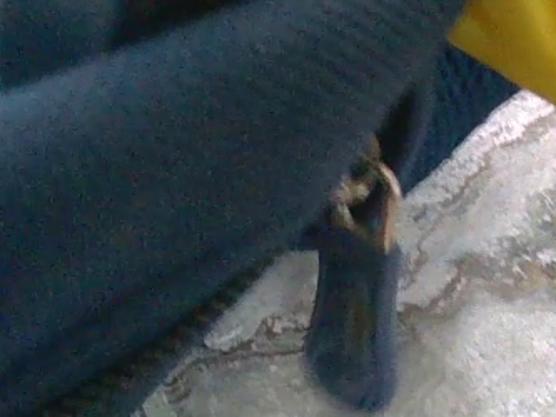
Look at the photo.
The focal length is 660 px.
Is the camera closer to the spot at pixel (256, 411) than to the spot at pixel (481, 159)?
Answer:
Yes
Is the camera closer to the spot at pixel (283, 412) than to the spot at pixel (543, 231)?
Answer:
Yes
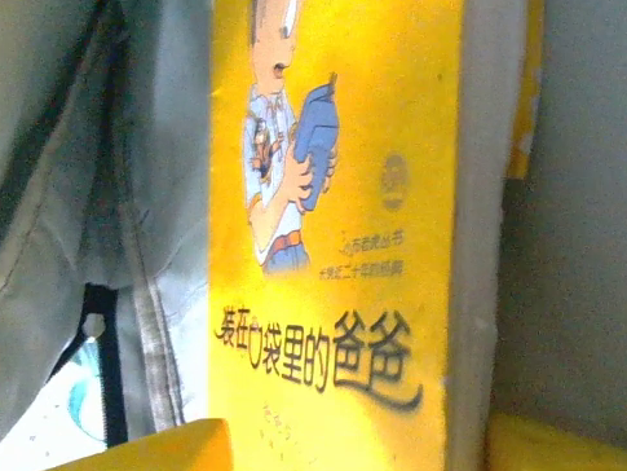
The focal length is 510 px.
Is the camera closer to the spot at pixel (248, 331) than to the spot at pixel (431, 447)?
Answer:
No
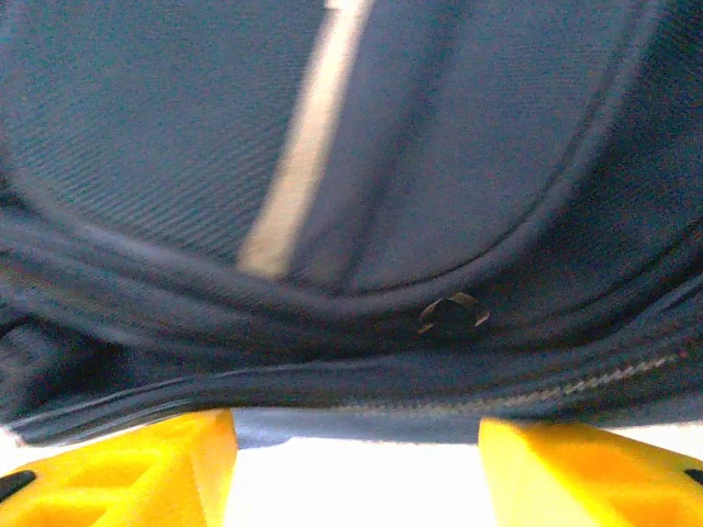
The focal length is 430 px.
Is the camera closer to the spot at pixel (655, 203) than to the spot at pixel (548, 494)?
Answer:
No
